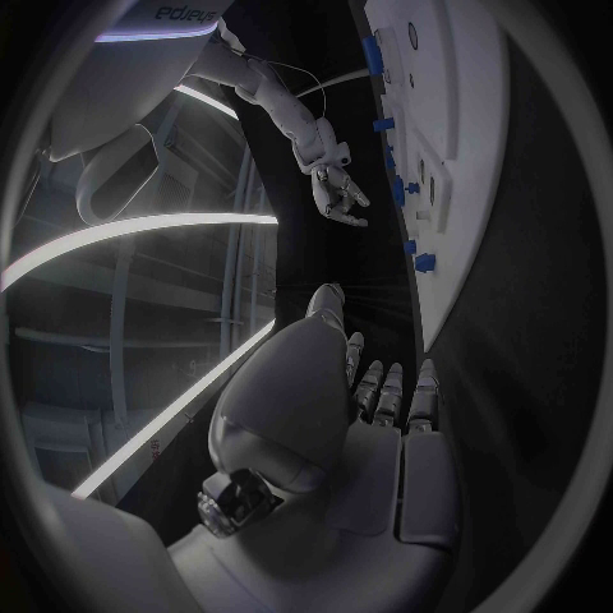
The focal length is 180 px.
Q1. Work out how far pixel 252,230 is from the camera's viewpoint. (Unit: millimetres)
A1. I'd say 2333 millimetres.

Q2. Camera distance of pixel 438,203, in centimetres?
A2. Its depth is about 11.7 centimetres.

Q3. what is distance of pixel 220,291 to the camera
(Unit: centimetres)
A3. It's 217.6 centimetres away.

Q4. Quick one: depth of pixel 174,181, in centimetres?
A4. 171.4 centimetres, roughly.

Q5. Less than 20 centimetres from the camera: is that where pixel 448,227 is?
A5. yes

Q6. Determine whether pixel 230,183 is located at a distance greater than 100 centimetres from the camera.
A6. yes

